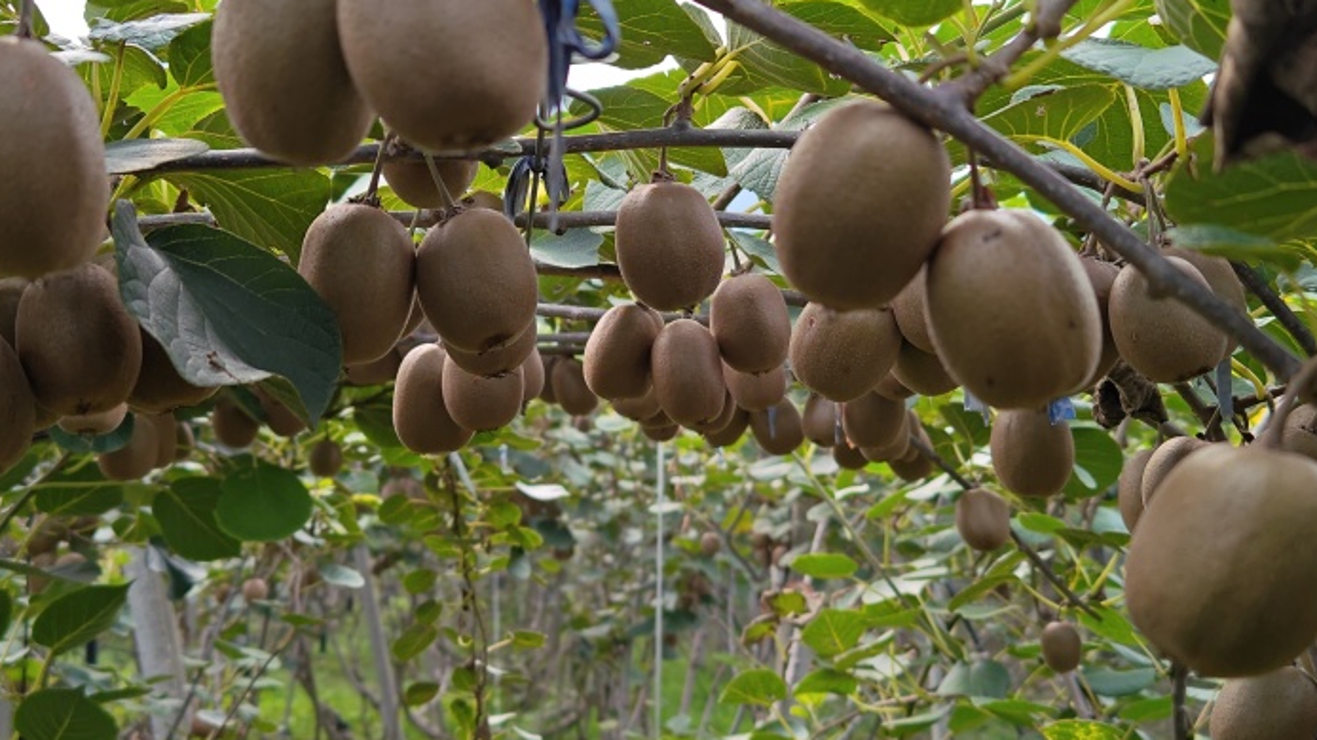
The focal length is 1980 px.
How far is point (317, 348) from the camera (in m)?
0.656
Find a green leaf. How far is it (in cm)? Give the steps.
Pixel: (228, 310)
Endpoints: (114, 240), (336, 376)
Size in pixels = sqrt((336 - 114)^2 + (376 - 240)^2) = 260 px
Physical size ≈ 8.6 cm
Distance = focal length * physical size / size in pixels = 1980 * 8.6 / 260 = 65.5 cm
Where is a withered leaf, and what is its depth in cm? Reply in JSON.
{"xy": [1297, 48], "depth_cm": 48.5}
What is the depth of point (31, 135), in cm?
55.1
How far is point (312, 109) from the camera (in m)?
0.516
